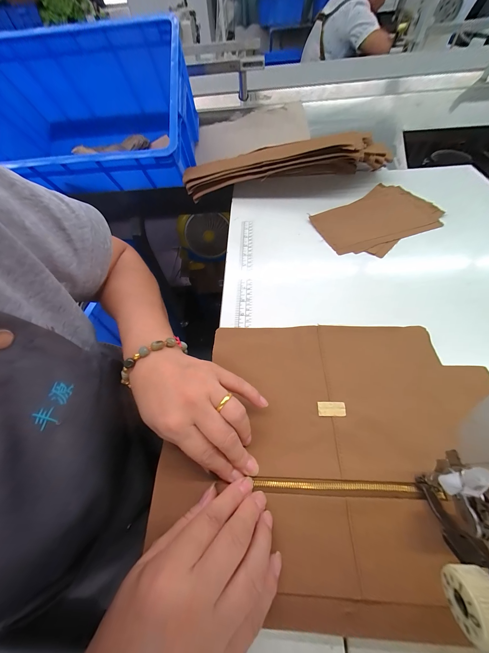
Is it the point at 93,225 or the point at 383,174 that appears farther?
the point at 383,174

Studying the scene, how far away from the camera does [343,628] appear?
0.153 metres

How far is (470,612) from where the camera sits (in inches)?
3.03

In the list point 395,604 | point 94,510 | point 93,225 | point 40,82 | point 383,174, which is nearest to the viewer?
point 395,604

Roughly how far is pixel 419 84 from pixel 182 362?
104.9 cm

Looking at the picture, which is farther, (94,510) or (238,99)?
(238,99)

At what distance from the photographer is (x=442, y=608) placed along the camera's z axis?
0.155m

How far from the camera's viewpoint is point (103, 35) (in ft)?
1.682

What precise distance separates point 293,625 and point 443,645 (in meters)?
0.101

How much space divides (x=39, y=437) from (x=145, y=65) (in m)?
0.855

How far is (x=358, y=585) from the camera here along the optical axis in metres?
0.163

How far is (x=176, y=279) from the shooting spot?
1021 millimetres

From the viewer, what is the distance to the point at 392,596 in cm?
16.0

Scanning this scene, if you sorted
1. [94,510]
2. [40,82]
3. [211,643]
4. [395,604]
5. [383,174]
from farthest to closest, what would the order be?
1. [40,82]
2. [383,174]
3. [94,510]
4. [395,604]
5. [211,643]

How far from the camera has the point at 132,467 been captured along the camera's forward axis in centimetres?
27.0

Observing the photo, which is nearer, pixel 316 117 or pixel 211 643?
pixel 211 643

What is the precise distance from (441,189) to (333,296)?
0.340 meters

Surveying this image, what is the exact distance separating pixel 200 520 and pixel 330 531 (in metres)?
0.110

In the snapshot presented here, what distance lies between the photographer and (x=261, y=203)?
0.458 meters

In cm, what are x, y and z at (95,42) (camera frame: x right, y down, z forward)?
(-36.0, -68.6, 52.3)

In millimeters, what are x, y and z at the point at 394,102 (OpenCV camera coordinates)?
(465, -697, 673)

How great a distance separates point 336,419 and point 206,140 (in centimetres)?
83.4

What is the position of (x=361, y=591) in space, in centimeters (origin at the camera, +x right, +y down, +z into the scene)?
(8.7, 19.8, 16.2)
